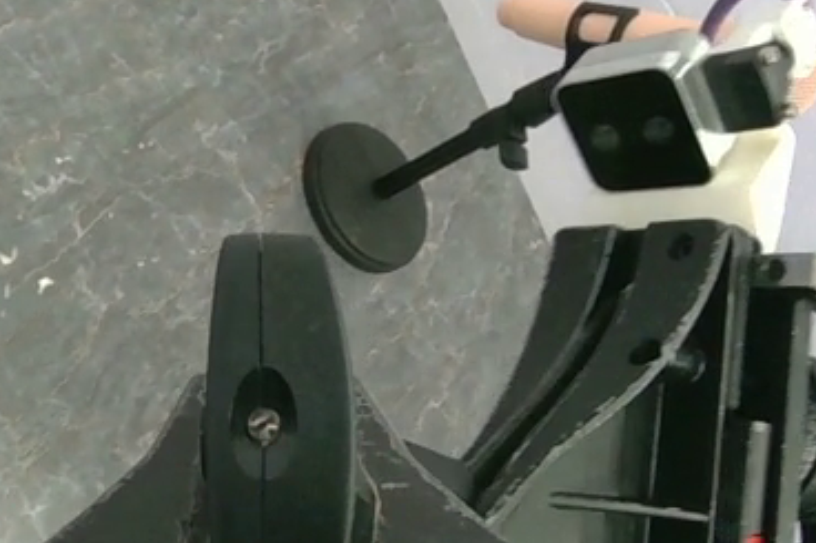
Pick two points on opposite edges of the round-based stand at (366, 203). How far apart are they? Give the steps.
Physical size ≈ 11.4 cm
Opposite edges: (330, 126), (397, 269)
Size in pixels = √((397 − 330)² + (269 − 126)²) = 158 px
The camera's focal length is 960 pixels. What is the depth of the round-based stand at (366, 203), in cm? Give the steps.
Depth = focal length × physical size / size in pixels = 960 × 11.4 / 158 = 69.3 cm
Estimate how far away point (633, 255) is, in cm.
26.8
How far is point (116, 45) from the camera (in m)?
0.600
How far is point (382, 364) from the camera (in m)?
0.676
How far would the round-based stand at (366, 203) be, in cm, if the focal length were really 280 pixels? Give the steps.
Depth = focal length × physical size / size in pixels = 280 × 11.4 / 158 = 20.2 cm
